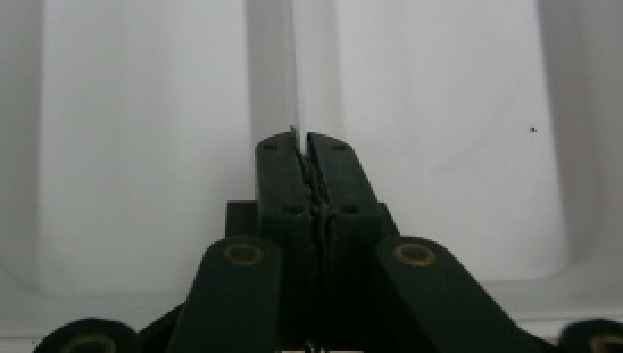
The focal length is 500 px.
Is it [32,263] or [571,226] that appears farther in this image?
[571,226]

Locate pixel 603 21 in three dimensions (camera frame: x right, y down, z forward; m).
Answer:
(0.110, -0.059, 0.195)

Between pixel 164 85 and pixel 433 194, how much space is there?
115 millimetres

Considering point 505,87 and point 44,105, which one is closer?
point 44,105

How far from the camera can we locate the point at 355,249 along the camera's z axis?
0.080 m

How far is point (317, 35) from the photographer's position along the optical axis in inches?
7.63

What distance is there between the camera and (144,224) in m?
0.183

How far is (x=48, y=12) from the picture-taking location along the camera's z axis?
18.5 cm

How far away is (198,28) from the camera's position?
7.60 inches

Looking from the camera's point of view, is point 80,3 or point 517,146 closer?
point 80,3

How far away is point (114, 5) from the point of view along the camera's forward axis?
18.9 cm

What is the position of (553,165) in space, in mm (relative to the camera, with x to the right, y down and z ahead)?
(96, -5, 209)

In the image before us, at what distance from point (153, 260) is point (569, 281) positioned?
0.502 feet

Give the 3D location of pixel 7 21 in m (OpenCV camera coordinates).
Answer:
(-0.121, -0.061, 0.181)

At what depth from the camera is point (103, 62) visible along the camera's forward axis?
0.616ft

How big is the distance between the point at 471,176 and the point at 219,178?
0.329 ft

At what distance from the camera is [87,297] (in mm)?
175

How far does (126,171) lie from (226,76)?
54mm

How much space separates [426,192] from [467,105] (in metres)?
0.039

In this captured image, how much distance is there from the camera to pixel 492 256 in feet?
0.657

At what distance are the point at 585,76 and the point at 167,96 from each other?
0.543 ft
